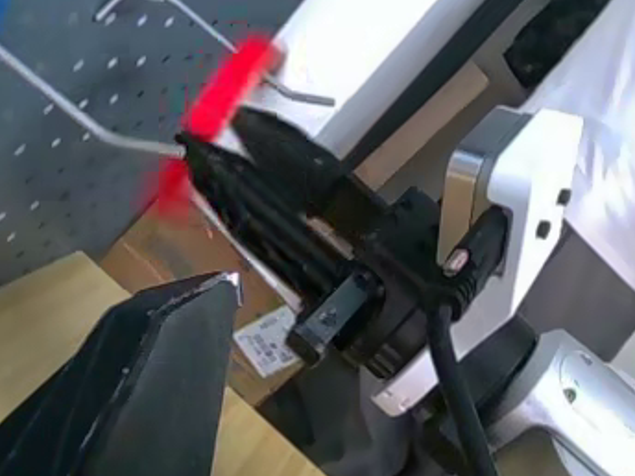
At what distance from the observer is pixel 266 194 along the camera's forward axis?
0.238 metres

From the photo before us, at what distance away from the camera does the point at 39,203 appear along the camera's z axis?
0.392 meters

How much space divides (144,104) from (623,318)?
2.513ft

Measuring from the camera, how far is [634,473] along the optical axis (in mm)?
228

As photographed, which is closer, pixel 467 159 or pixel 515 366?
pixel 467 159

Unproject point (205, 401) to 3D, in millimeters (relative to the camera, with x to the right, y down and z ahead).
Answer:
(-14, 21, 94)

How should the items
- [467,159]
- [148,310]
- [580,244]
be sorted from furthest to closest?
1. [580,244]
2. [467,159]
3. [148,310]

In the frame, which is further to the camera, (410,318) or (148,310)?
(410,318)

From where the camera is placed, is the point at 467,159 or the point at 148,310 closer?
the point at 148,310

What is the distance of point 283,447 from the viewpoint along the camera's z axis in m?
0.476

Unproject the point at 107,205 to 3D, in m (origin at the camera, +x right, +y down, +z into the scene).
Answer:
(-0.128, -0.020, 0.472)

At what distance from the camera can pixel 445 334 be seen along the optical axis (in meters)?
0.181

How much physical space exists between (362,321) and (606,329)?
83.6cm

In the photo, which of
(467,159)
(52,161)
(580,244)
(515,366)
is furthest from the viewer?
(580,244)

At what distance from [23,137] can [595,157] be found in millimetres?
773

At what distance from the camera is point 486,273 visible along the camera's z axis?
192 mm

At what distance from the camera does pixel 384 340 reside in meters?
0.203

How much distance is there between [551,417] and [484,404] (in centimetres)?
2.2

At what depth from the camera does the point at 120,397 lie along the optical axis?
0.071m

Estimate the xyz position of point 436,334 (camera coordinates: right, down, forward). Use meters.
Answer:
(0.030, 0.024, 0.181)

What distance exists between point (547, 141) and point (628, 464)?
0.117 m

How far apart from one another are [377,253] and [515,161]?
4.5 cm

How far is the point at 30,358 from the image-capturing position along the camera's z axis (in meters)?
0.407
